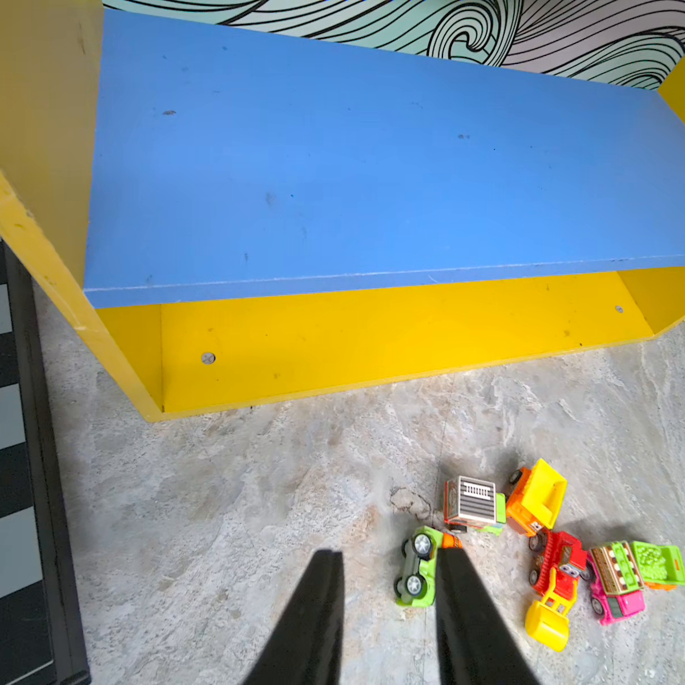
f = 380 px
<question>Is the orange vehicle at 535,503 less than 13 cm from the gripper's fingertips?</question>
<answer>no</answer>
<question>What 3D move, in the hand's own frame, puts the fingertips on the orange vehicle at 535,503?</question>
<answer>right 10.7 cm, down 13.3 cm, forward 14.1 cm</answer>
